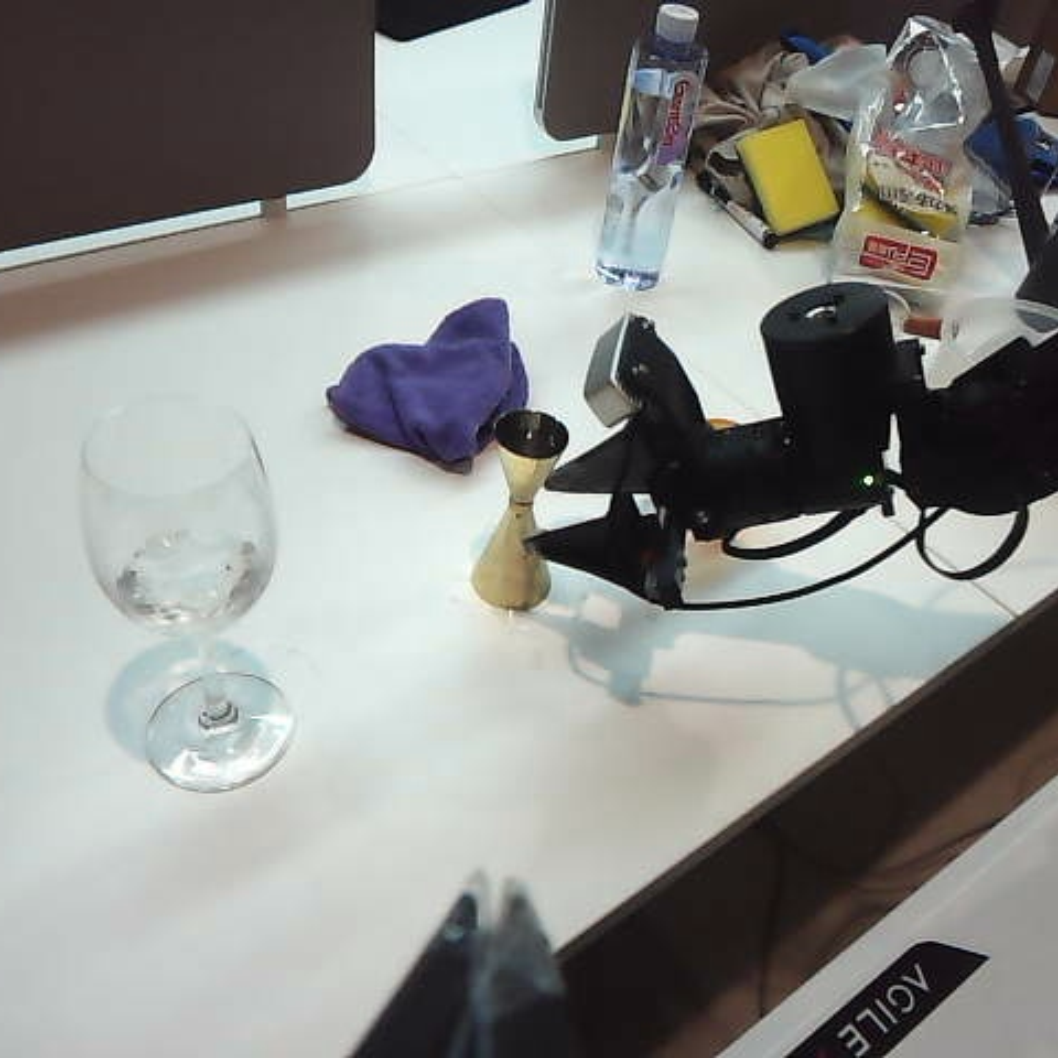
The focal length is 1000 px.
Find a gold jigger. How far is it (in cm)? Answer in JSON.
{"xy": [512, 574], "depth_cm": 62.7}
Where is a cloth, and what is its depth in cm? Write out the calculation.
Pixel: (433, 397)
Opposite edges: (364, 434), (521, 362)
Span in pixels = √((521 − 364)² + (434 − 362)²) = 173 px
True span ≈ 13.0 cm
Depth = focal length × true span ÷ span in pixels = 1000 × 13.0 ÷ 173 = 75.1 cm
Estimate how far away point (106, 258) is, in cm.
85.7
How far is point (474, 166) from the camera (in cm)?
107.0
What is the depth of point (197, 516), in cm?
40.4
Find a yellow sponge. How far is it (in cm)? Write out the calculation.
Pixel: (785, 175)
Opposite edges: (768, 128), (808, 226)
Span in pixels = √((808 − 768)² + (226 − 128)²) = 106 px
True span ≈ 10.6 cm
Depth = focal length × true span ÷ span in pixels = 1000 × 10.6 ÷ 106 = 100.0 cm
